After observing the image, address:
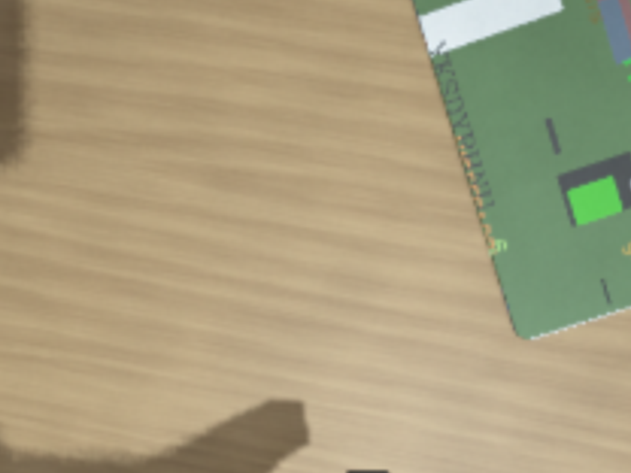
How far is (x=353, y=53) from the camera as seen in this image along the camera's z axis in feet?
0.45

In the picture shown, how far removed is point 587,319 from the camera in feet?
0.44

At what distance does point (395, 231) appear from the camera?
0.13m

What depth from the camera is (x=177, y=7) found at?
131 millimetres

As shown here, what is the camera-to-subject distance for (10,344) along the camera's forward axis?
113mm

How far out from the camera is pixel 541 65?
0.14 meters

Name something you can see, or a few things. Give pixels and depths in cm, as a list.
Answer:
- card (583, 113): 14.2 cm

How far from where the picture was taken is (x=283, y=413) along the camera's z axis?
121mm

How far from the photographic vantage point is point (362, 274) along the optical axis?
12.9cm
